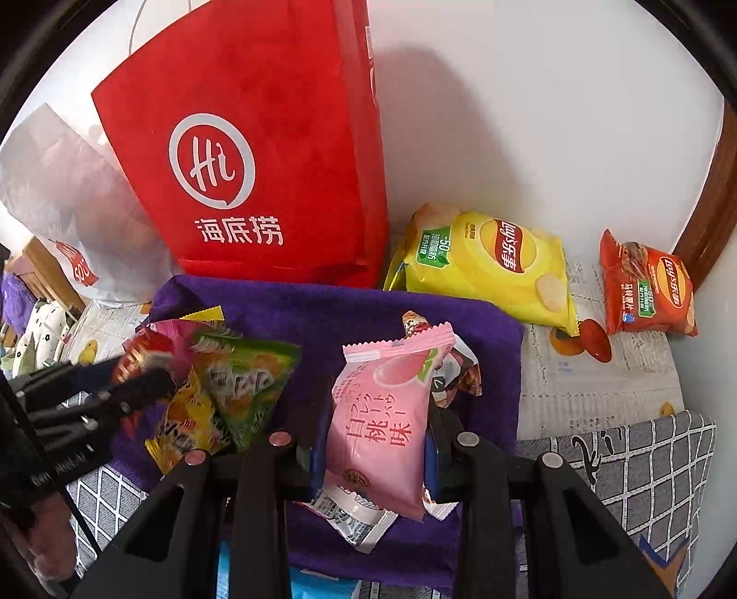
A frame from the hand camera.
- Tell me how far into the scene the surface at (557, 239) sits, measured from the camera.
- Its depth is about 26 cm.
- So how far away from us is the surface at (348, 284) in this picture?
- Roughly 24 cm.
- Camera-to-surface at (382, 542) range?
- It's about 14 cm away.
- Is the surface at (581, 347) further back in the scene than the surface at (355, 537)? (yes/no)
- yes
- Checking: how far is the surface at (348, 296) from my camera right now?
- The surface at (348, 296) sits about 23 cm away.
